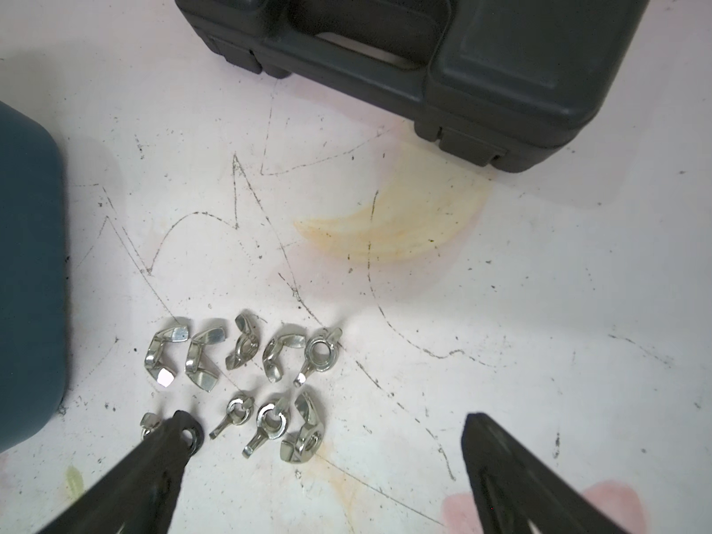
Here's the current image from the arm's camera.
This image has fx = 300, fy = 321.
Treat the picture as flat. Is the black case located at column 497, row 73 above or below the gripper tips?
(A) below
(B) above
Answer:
(B) above
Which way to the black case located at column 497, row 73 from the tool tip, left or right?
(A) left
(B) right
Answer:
(B) right
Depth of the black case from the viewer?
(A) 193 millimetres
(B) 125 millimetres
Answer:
(B) 125 millimetres
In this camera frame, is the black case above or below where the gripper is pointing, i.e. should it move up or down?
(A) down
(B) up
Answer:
(B) up
